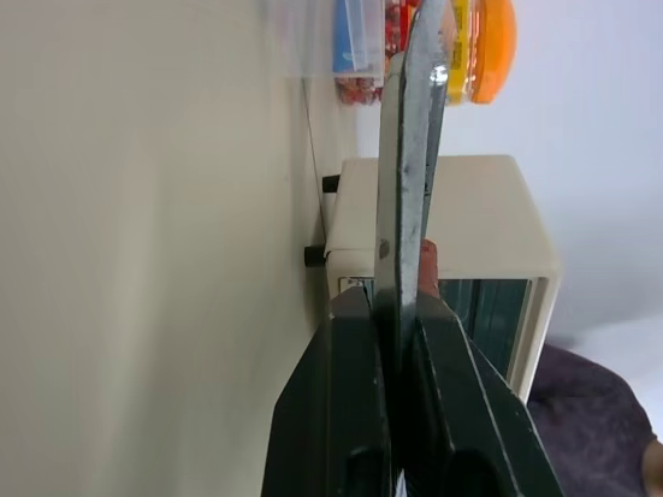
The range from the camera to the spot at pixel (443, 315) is seven centimetres.
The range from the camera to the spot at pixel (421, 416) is six centimetres.
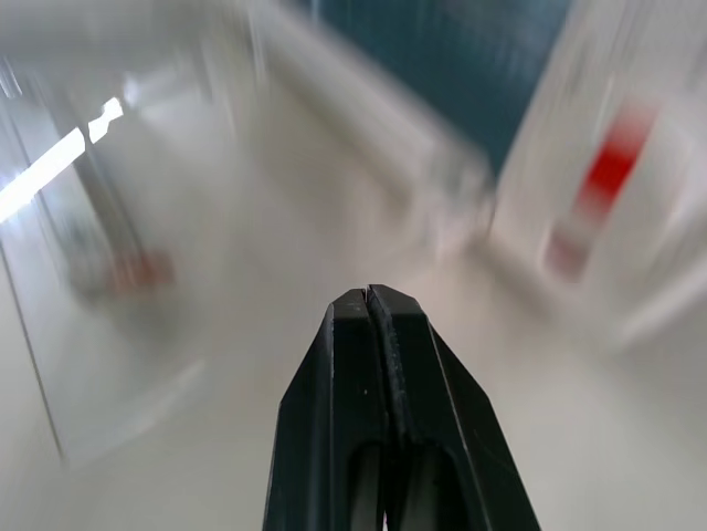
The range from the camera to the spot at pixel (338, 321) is seven centimetres.
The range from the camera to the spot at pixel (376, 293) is eight centimetres.
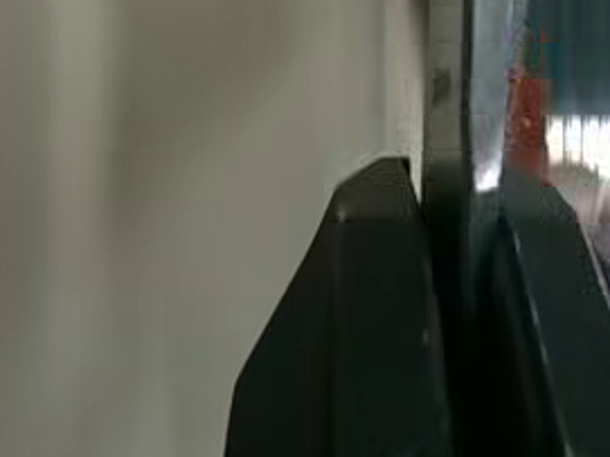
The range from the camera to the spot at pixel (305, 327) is seven centimetres.
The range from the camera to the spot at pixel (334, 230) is seven centimetres.
